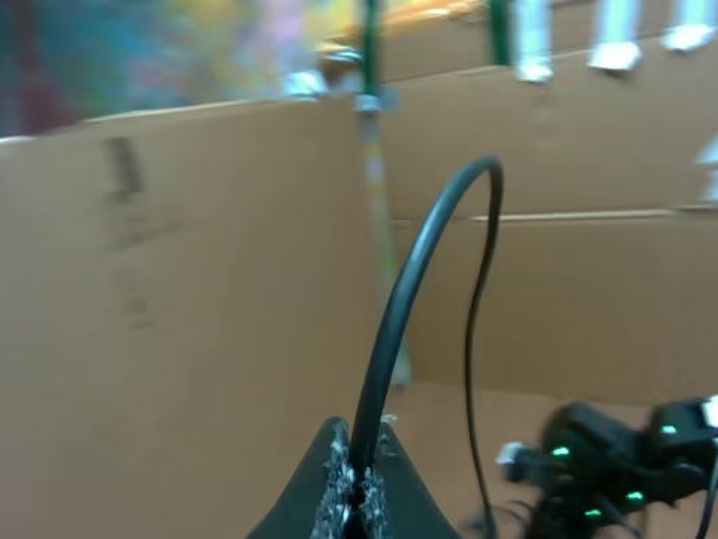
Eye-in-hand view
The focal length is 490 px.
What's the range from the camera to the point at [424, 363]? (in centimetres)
Maybe 127.9 centimetres.
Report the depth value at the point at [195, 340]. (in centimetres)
It's roughly 66.5 centimetres from the lens.
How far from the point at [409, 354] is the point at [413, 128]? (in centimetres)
The distance is about 58.0 centimetres.
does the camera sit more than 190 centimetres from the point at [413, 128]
no
